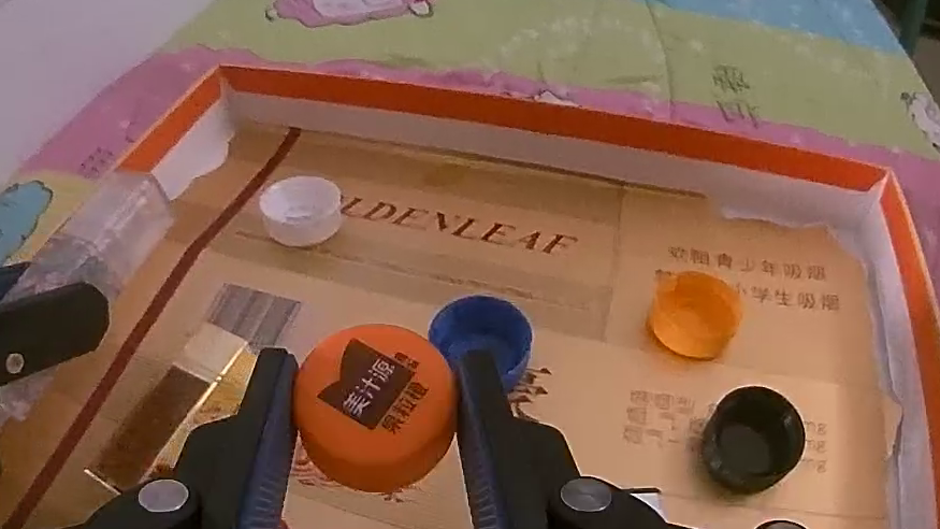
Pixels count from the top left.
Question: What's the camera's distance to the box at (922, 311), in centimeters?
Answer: 16.2

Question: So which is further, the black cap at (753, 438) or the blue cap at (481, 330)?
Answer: blue cap

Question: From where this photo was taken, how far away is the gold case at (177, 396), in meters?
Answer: 0.177

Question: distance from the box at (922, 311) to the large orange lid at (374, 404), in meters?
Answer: 0.187

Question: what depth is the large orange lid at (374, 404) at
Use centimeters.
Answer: 10.7

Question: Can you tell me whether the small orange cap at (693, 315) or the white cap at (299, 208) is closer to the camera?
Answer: small orange cap

